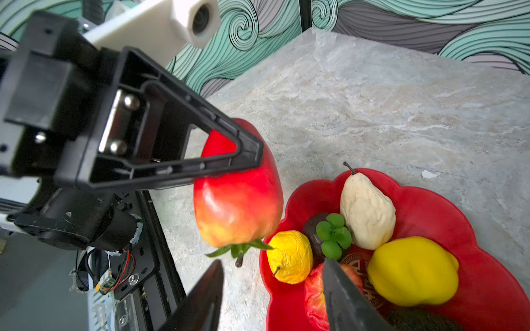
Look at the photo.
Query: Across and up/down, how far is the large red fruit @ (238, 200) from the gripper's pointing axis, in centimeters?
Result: left by 1.7 and up by 2.5
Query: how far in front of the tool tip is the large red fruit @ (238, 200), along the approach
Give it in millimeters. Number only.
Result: 20
